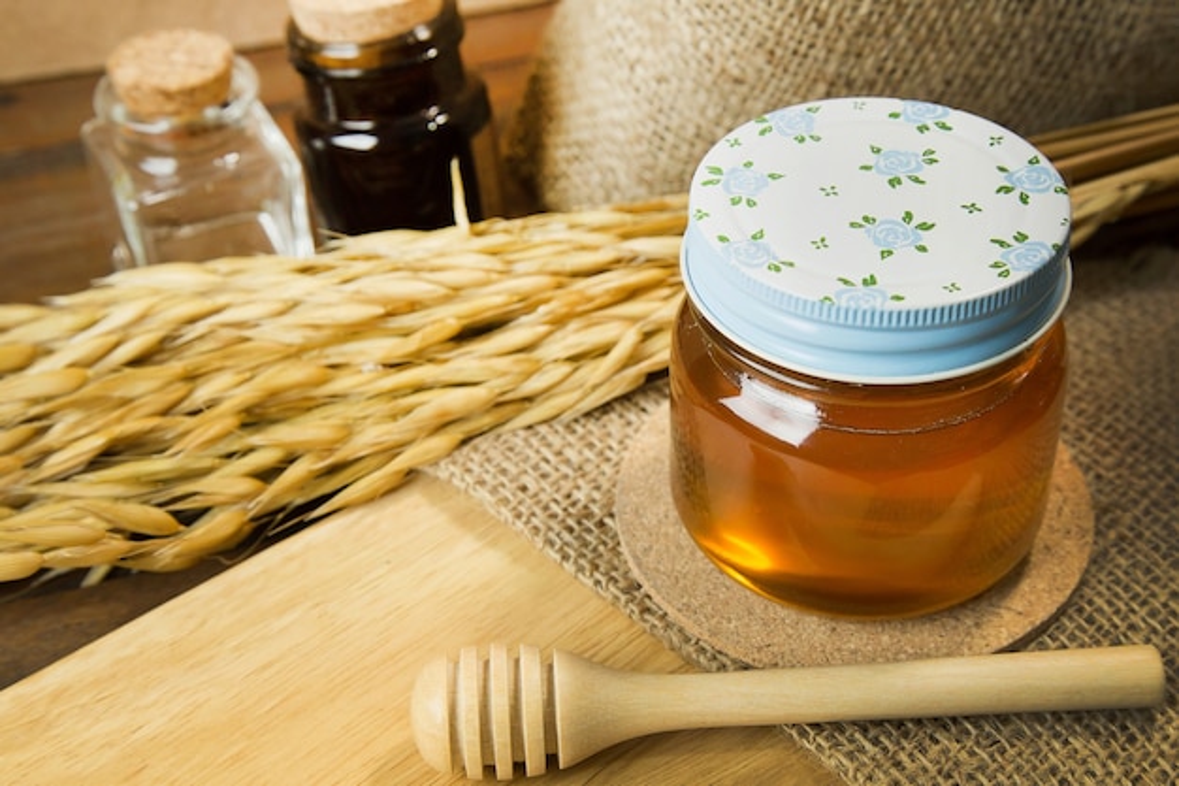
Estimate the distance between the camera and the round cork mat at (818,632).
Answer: approx. 38.5 centimeters
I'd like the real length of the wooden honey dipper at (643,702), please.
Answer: approx. 14.1 centimeters
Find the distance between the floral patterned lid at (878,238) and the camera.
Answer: approx. 35.1 centimeters
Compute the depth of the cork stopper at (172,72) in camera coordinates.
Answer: approx. 48.2 centimeters
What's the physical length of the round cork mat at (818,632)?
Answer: approx. 8.9 centimeters
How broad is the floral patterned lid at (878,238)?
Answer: approx. 7.0 centimeters
